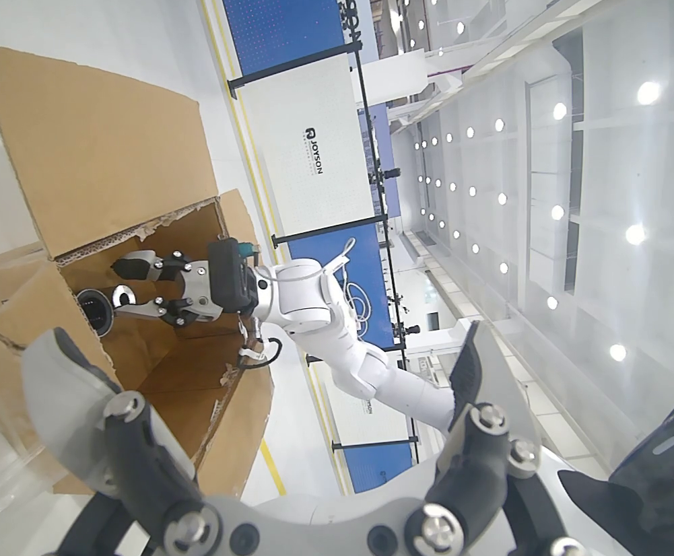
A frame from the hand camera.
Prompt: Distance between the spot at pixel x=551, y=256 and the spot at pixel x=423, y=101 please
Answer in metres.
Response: 4.23 m

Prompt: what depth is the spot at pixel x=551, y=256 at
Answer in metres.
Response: 5.80 m

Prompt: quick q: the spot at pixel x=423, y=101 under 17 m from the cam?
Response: yes

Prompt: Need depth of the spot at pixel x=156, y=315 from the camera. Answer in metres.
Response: 0.35 m

